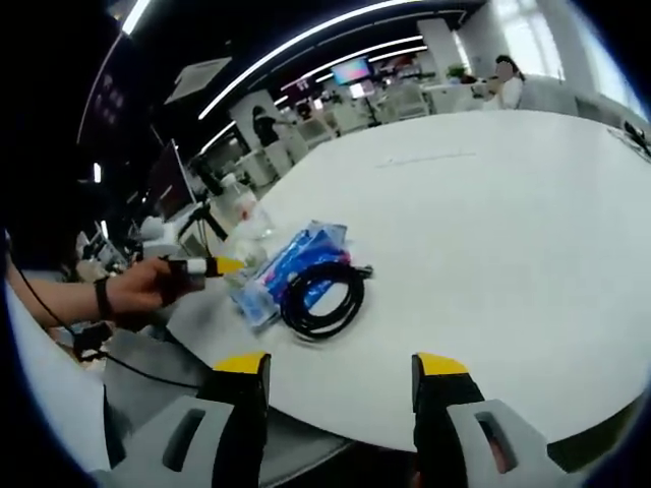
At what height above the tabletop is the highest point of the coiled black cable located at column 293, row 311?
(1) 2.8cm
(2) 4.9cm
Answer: (1) 2.8cm
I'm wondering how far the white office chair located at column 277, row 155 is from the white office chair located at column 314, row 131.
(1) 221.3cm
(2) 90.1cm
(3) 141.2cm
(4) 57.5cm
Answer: (2) 90.1cm
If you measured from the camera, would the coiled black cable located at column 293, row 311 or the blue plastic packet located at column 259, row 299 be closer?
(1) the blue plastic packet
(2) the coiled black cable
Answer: (2) the coiled black cable
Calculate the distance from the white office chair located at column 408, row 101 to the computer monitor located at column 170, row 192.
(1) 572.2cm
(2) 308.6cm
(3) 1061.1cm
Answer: (2) 308.6cm
